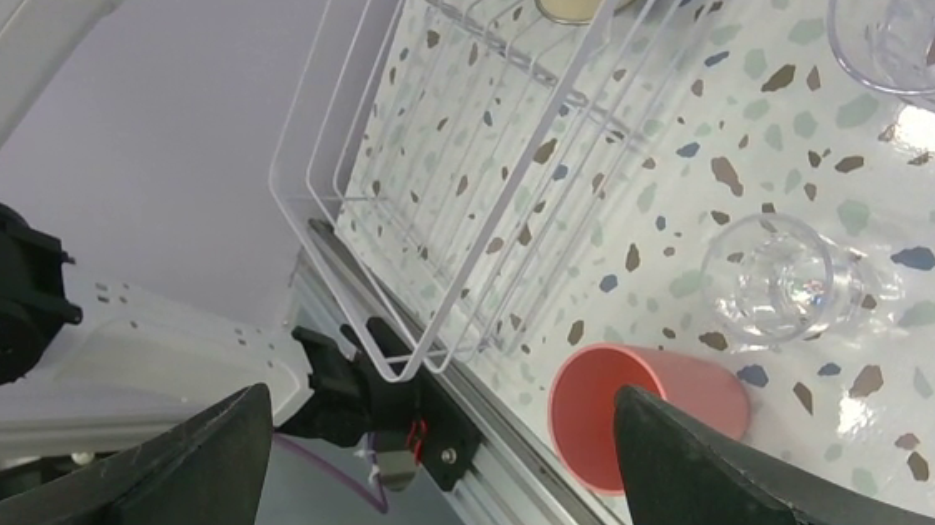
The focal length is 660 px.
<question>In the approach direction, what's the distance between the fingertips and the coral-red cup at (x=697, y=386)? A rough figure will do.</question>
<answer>0.11 meters.</answer>
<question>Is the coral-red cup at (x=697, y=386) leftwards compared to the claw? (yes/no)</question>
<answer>No.</answer>
